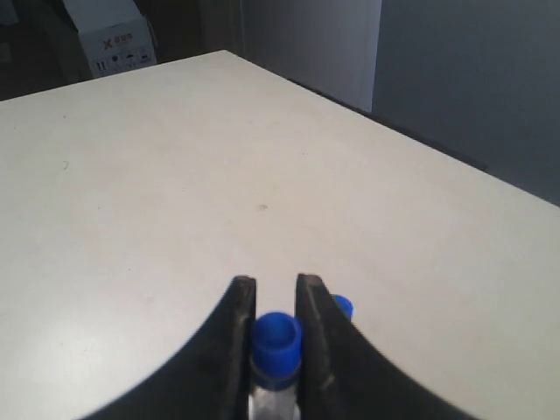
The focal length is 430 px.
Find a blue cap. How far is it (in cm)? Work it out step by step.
Position in the image: (276, 332)
Edges: (276, 312), (276, 377)
Size in pixels = 377 - 312 = 65 px
Physical size ≈ 1.4 cm
Depth = focal length * physical size / size in pixels = 430 * 1.4 / 65 = 9.3 cm
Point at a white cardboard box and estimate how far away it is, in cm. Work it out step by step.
Position in the image: (114, 31)
Edges: (78, 39), (147, 24)
Size in pixels = sqrt((147 - 78)^2 + (39 - 24)^2) = 71 px
Physical size ≈ 21.1 cm
Depth = focal length * physical size / size in pixels = 430 * 21.1 / 71 = 127.8 cm
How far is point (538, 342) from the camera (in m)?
0.255
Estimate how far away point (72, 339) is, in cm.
26.7
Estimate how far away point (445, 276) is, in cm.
29.8
